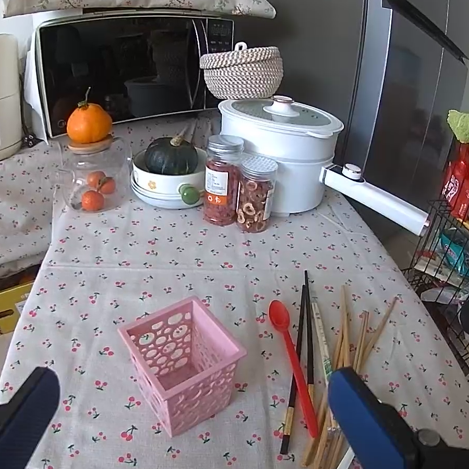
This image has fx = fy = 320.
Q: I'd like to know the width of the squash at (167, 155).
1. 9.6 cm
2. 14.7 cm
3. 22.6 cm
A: 1. 9.6 cm
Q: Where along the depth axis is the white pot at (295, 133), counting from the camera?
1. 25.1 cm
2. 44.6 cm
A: 2. 44.6 cm
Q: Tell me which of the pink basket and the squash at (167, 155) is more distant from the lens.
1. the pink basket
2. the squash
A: 2. the squash
